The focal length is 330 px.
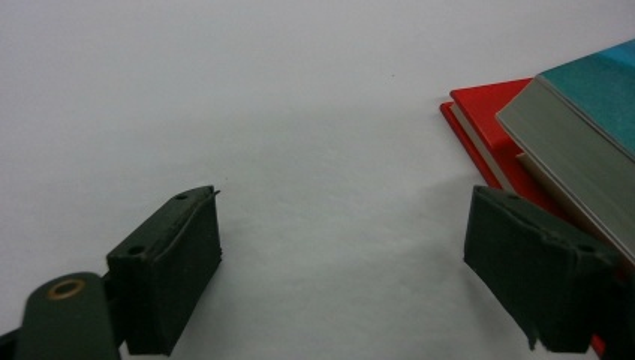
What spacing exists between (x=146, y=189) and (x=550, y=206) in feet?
0.449

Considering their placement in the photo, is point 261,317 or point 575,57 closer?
point 261,317

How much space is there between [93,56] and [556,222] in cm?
17.6

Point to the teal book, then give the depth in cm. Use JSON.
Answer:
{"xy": [592, 96], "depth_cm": 8.4}

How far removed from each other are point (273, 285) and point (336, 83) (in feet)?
0.300

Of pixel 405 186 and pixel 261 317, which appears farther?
pixel 405 186

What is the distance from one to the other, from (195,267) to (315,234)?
0.043 metres

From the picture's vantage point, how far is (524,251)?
2.68 inches

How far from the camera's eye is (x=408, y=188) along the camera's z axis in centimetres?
12.0

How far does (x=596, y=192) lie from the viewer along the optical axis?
3.31 inches

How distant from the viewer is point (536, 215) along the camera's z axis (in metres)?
0.071

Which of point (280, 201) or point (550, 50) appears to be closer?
point (280, 201)

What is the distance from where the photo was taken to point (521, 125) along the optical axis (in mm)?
96

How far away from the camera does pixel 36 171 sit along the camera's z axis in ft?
0.360

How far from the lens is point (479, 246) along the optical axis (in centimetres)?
8.3

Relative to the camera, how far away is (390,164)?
4.93 inches

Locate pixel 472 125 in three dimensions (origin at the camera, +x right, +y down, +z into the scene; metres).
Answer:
(0.060, -0.021, 0.126)

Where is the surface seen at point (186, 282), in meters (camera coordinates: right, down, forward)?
(-0.029, 0.022, 0.071)
